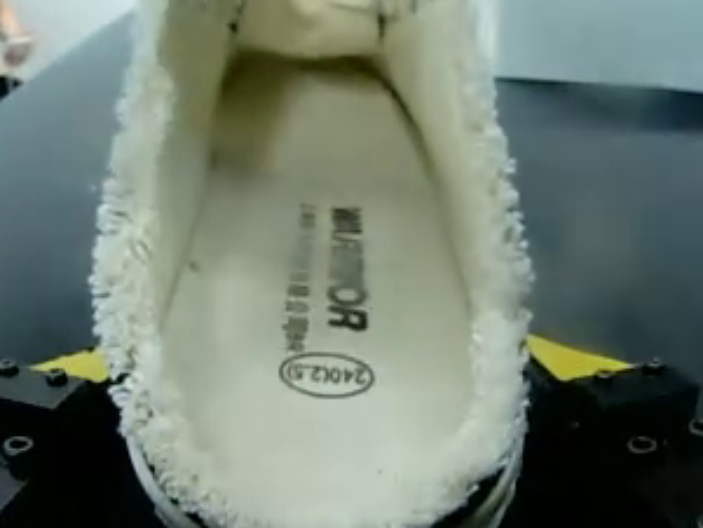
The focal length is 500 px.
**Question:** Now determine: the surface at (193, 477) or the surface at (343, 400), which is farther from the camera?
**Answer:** the surface at (343, 400)

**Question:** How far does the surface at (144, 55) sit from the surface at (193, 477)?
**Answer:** 8.0cm

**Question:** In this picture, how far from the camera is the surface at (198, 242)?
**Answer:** 11.8cm

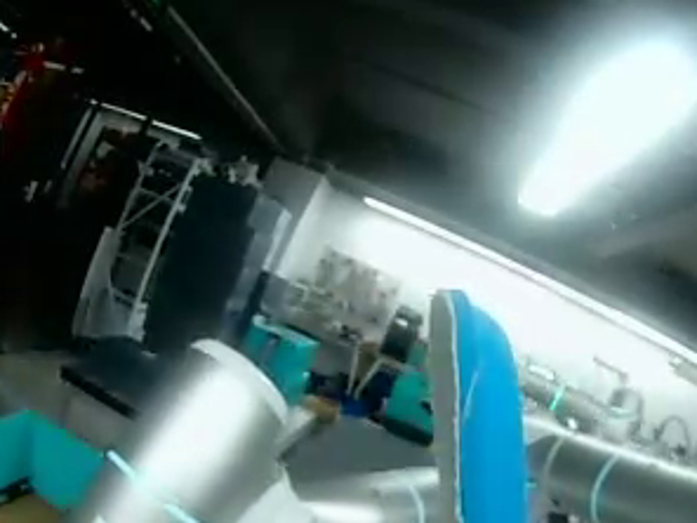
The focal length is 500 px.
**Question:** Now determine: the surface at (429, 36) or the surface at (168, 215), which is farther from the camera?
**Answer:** the surface at (168, 215)

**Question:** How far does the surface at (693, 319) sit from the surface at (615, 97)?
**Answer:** 404.2cm

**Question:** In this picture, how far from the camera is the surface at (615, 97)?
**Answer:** 222.5cm

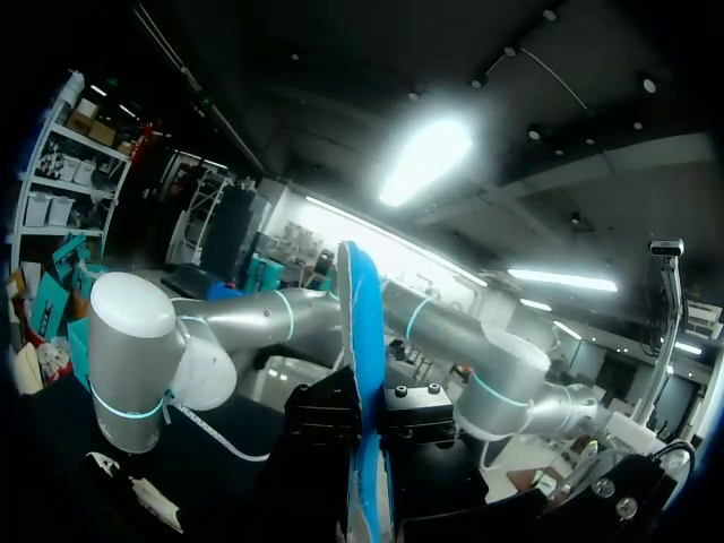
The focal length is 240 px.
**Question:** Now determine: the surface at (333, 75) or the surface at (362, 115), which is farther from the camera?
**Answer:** the surface at (362, 115)

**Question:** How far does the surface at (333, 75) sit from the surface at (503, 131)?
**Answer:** 197.8cm

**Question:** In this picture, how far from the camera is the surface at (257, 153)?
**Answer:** 439.5cm

